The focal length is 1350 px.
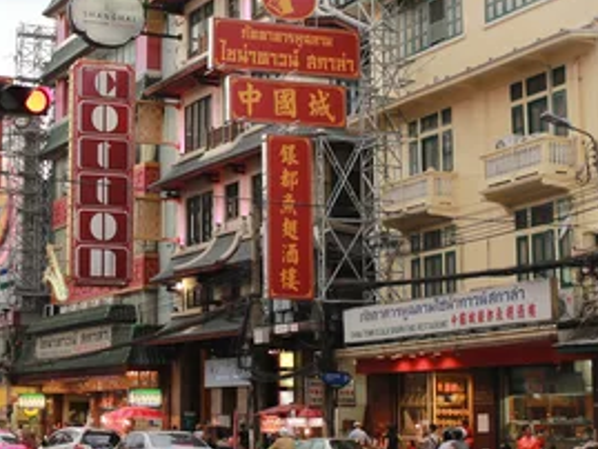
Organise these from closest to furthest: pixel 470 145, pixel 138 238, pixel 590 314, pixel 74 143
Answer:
pixel 590 314
pixel 470 145
pixel 74 143
pixel 138 238

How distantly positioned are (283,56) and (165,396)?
67.4 ft

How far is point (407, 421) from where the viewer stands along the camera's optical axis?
40579 mm

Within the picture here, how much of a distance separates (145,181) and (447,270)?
19316 mm

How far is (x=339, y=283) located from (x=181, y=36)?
16.6 metres

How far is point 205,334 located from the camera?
46081mm

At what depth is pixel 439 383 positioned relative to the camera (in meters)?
39.2

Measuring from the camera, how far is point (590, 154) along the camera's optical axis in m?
34.1

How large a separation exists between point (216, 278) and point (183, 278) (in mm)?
2229

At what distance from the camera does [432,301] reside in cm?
3532

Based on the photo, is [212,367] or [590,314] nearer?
[590,314]

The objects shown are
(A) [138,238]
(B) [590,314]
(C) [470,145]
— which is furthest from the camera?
(A) [138,238]

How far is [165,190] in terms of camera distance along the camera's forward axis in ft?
173

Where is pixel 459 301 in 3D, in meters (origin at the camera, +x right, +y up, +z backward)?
(4.00, -1.92, -34.50)

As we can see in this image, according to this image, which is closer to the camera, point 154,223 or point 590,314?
point 590,314

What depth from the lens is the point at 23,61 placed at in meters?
69.6

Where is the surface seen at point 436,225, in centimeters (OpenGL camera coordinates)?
(396, -2, -3958)

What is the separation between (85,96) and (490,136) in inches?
600

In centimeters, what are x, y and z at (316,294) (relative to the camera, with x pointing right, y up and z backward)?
(51, -204, -3971)

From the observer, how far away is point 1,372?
66455 mm

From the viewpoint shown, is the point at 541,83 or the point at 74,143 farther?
the point at 74,143

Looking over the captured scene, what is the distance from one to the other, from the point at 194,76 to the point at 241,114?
47.4ft

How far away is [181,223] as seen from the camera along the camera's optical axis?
52.2 m
